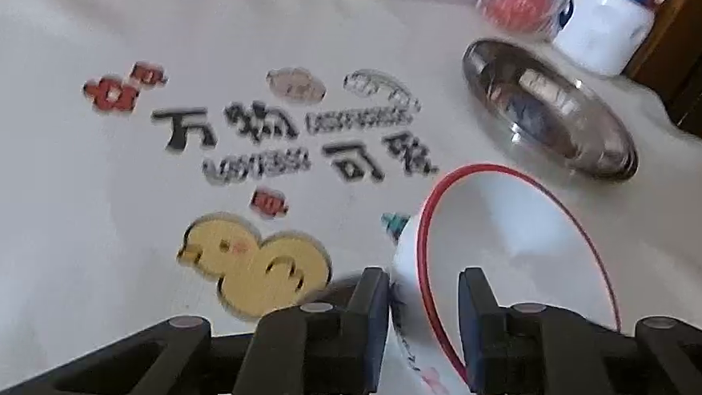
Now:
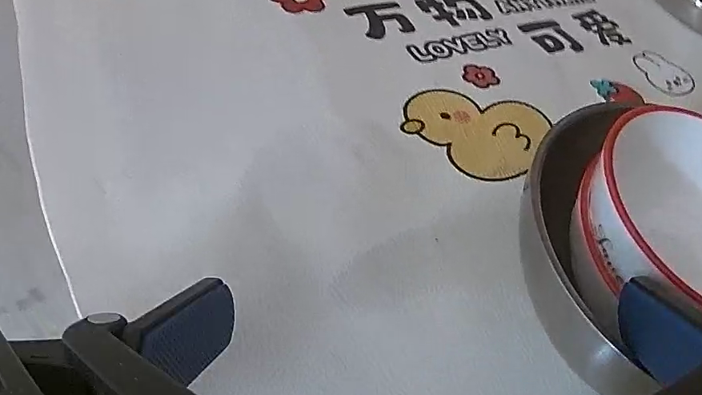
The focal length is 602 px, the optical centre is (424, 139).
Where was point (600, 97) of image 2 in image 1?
[389, 235]
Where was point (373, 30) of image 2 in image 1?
[175, 140]
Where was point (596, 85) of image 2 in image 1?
[388, 220]
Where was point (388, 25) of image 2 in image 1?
[191, 135]
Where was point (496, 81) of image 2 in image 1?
[284, 210]
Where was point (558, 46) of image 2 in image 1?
[357, 174]
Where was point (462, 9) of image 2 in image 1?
[269, 123]
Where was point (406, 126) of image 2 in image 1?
[183, 255]
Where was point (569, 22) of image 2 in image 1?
[377, 145]
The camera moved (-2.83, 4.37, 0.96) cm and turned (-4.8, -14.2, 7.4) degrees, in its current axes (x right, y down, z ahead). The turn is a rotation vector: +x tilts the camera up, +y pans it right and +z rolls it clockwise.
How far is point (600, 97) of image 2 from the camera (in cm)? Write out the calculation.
In image 1: (389, 235)
Lens distortion: small
Without the rotation = (389, 235) rotated by (4.8, 14.2, -7.4) degrees = (549, 179)
Disparity in y = 179 - 97 = 82 px
Pixels from centre = 179 - 139 = 40 px
Depth = (focal length * move down - pixels from centre * move ahead) / disparity = (602 * 4.37 - 40 * 0.96) / 82 = (2630.74 - 38.4) / 82 = 2592.34 / 82 = 31.6 cm
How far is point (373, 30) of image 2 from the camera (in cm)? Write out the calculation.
In image 1: (175, 140)
Lens distortion: too large to triangulate
Depth: about 30.7 cm
